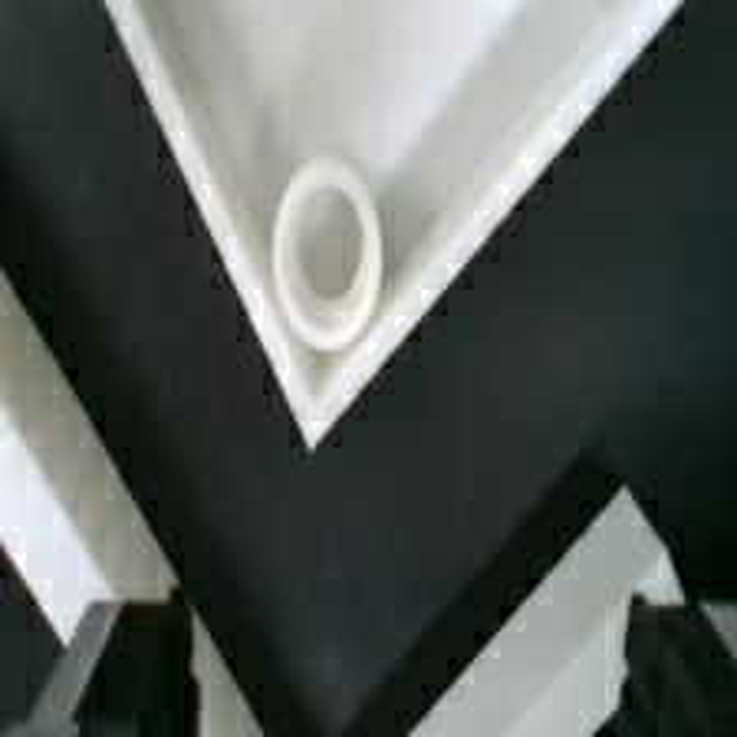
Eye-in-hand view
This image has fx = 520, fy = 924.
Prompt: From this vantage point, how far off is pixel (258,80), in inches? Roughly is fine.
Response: 7 in

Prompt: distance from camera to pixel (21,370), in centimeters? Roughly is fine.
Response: 16 cm

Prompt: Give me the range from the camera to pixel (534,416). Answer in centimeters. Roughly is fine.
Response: 19 cm

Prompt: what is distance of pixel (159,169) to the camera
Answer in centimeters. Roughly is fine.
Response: 17 cm

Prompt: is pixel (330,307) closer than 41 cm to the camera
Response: yes

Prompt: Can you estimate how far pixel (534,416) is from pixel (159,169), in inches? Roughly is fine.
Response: 6 in

